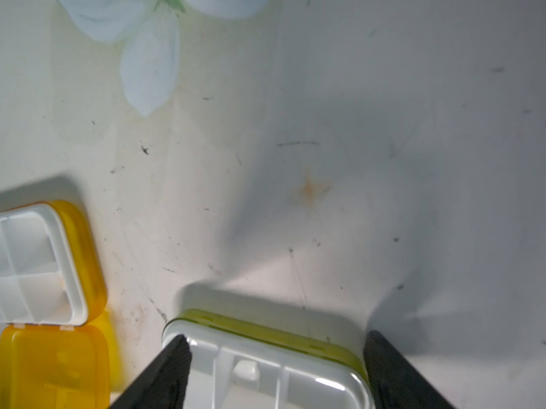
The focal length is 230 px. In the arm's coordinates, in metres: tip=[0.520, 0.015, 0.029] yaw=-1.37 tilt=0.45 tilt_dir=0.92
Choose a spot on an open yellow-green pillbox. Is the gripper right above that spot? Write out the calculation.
Open yellow-green pillbox: at (259, 375)
Where the gripper would land: (280, 323)
Offset right in the image ≈ -0.008 m
Offset up in the image ≈ -0.022 m
Image right, in the arm's axes = (cos(yaw), sin(yaw)) = (cos(-1.37), sin(-1.37)) = (0.199, -0.980)
Image up, in the arm's axes = (-sin(yaw), cos(yaw)) = (0.980, 0.199)
Move = offset right × image right + offset up × image up = -0.008 × (0.199, -0.980) + (-0.022) × (0.980, 0.199) = (-0.023, 0.003) m
New position = tip + move = (0.520, 0.015) + (-0.023, 0.003) = (0.497, 0.018) m
Length of the move = √((-0.023)² + 0.003²) = 0.023 m
Lined up (within 0.02 m)? 0.023 ≥ 0.02, so no
